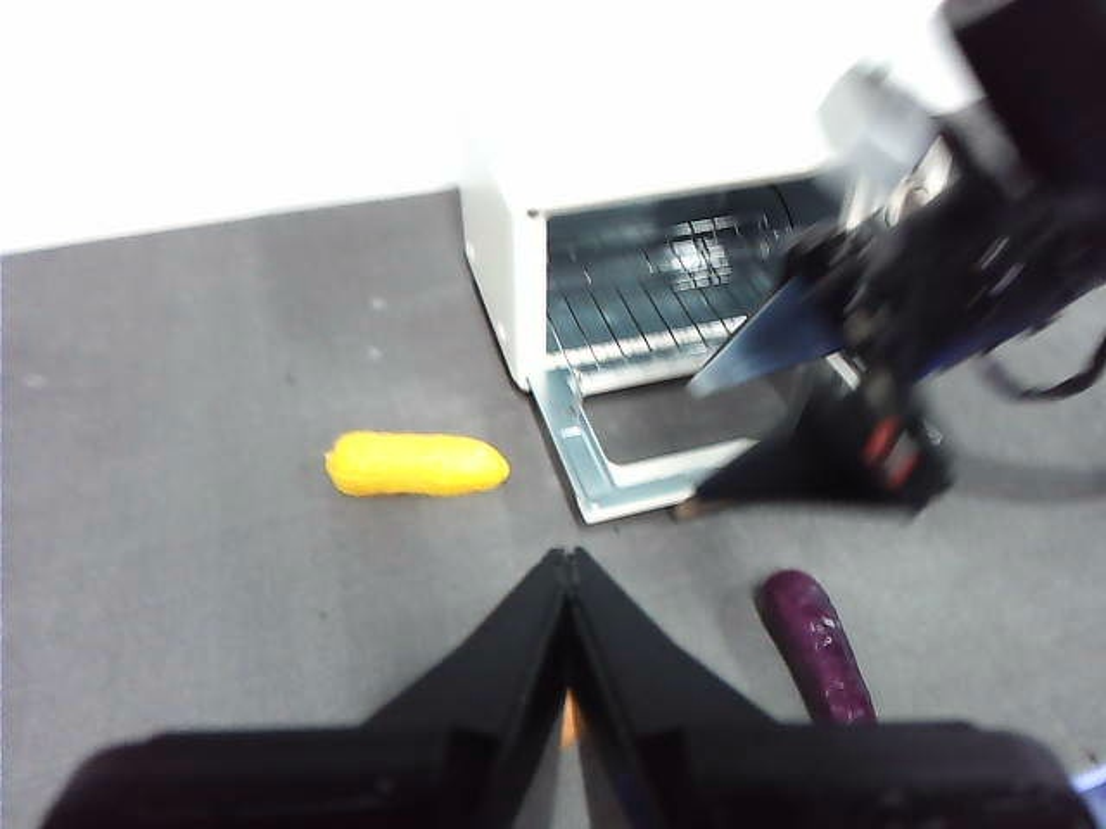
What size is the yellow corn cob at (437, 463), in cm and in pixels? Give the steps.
True span ≈ 13.5 cm
Edge pixels: (325, 463), (507, 463)
Span in the image = 507 - 325 = 182 px
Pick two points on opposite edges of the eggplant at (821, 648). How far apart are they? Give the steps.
True span ≈ 4.0 cm
Edge pixels: (788, 665), (845, 637)
Span in the image = sqrt((845 - 788)^2 + (665 - 637)^2) = 64 px
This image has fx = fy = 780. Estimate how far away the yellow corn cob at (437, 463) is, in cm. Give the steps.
Depth = focal length * true span / span in the image = 780 * 13.5 / 182 = 57.9 cm
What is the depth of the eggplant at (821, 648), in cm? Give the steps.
Depth = focal length * true span / span in the image = 780 * 4.0 / 64 = 48.8 cm
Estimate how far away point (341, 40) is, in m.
0.770
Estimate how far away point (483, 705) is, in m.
0.081
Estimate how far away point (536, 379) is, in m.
0.653
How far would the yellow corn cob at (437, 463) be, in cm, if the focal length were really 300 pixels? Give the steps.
Depth = focal length * true span / span in the image = 300 * 13.5 / 182 = 22.3 cm
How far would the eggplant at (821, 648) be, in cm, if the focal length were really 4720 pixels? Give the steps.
Depth = focal length * true span / span in the image = 4720 * 4.0 / 64 = 295.0 cm
